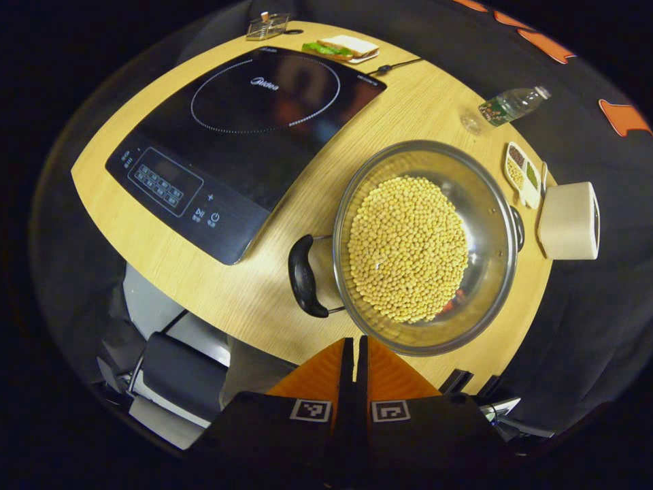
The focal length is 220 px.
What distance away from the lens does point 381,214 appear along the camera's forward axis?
23.8cm

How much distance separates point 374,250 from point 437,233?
8.6 cm

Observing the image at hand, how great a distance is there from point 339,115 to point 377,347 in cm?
24.8

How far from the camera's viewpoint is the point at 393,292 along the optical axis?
23.7cm

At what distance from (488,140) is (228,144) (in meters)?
0.45

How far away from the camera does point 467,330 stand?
20.3 centimetres

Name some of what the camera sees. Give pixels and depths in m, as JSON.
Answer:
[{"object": "desk", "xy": [247, 299], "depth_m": 0.218}, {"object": "induction cooktop", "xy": [240, 143], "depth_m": 0.178}]

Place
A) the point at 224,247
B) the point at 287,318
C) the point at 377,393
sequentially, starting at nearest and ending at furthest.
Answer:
the point at 377,393
the point at 224,247
the point at 287,318

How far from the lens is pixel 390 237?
24.0 cm

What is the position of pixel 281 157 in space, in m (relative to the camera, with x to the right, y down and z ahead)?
(-0.044, -0.092, 0.186)

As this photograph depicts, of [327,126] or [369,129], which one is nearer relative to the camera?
[327,126]

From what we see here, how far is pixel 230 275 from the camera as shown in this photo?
0.22m

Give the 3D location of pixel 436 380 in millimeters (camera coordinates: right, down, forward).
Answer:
(165, 248, 249)

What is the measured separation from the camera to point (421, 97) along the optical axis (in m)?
0.28

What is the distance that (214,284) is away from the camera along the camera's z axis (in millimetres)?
213

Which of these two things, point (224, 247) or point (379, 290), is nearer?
point (224, 247)

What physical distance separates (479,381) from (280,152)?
0.53 meters

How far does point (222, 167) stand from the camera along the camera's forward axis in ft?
0.57
